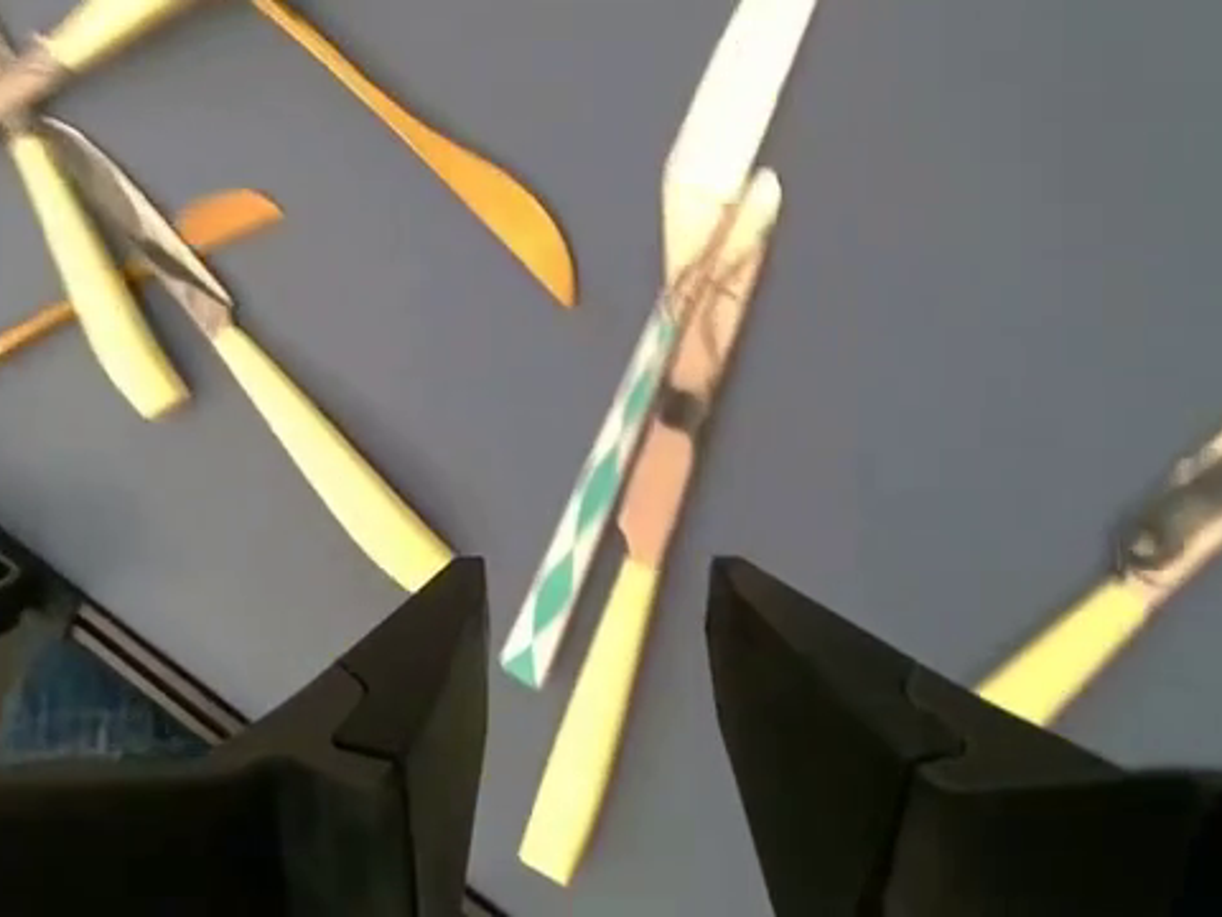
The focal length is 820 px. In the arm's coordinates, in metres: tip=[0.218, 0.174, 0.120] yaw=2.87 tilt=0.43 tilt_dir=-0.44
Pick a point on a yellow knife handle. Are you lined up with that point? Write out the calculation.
Yellow knife handle: pixel (383, 523)
Spot straight below the gripper: (761, 411)
Gap right in the image ≈ -0.111 m
Gap up in the image ≈ -0.044 m
Image right, in the arm's axes = (cos(yaw), sin(yaw)) = (cos(2.87), sin(2.87)) = (-0.963, 0.268)
Image up, in the arm's axes = (-sin(yaw), cos(yaw)) = (-0.268, -0.963)
Move = gap right * image right + gap up * image up = -0.111 * (-0.963, 0.268) + (-0.044) * (-0.268, -0.963) = (0.119, 0.013) m
Target = tip + move = (0.218, 0.174) + (0.119, 0.013) = (0.337, 0.187) m
Length of the move = sqrt(0.119^2 + 0.013^2) = 0.120 m
Lined up (within 0.02 m)? 0.120 >= 0.02, so no
